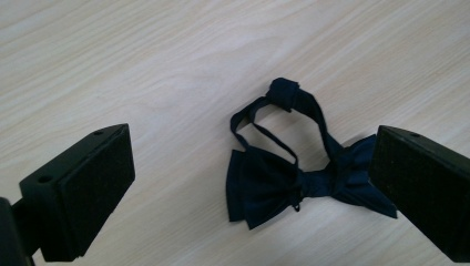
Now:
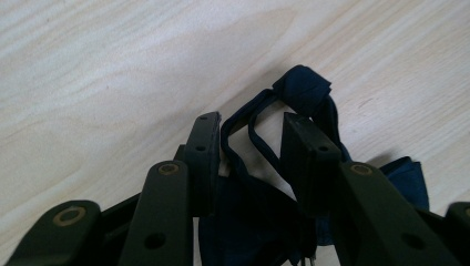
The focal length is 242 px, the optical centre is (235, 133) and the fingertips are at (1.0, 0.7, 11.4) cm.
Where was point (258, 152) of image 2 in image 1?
[261, 134]
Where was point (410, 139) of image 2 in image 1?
[373, 117]
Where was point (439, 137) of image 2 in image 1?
[396, 116]
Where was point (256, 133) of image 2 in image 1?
[257, 124]
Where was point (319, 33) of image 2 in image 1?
[300, 50]
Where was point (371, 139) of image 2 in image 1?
[343, 116]
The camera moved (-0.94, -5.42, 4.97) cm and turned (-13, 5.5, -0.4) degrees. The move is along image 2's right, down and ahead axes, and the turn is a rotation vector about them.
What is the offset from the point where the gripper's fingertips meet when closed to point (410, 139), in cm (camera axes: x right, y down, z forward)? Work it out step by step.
Match in image 1: (373, 117)
Lens distortion: small
Without the rotation = (373, 117) rotated by (13, -5.5, 0.4) degrees = (349, 63)
Parallax in y = 63 - 139 = -76 px
Pixels from centre = 63 - 133 = -70 px
Depth = (focal length * move down - pixels from centre * move ahead) / parallax = (242 * (-5.42) - (-70) * 4.97) / (-76) = (-1311.64 - (-347.9)) / (-76) = -963.74 / (-76) = 12.7 cm
Right of the camera = (x - centre x) * depth / focal length = (410 - 235) * 12.7 / 242 = 9.2 cm
Down from the camera = (y - centre y) * depth / focal length = (139 - 133) * 12.7 / 242 = 0.3 cm
From the fingertips = (right, down, depth) - fingertips = (9.2, 0.3, 12.7) - (1.0, 0.7, 11.4) = (8.2, -0.4, 1.3) cm
Would the fingertips close on that exact spot? no
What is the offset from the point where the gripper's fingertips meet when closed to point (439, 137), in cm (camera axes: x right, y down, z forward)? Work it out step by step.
Match in image 1: (396, 116)
Lens distortion: small
Without the rotation = (396, 116) rotated by (13, -5.5, 0.4) degrees = (370, 63)
Parallax in y = 63 - 137 = -74 px
Pixels from centre = 63 - 133 = -70 px
Depth = (focal length * move down - pixels from centre * move ahead) / parallax = (242 * (-5.42) - (-70) * 4.97) / (-74) = (-1311.64 - (-347.9)) / (-74) = -963.74 / (-74) = 13.0 cm
Right of the camera ~ 11.1 cm
Down from the camera ~ 0.3 cm
From the fingertips = (right, down, depth) - fingertips = (11.1, 0.3, 13.0) - (1.0, 0.7, 11.4) = (10.1, -0.4, 1.6) cm
Would the fingertips close on that exact spot? no
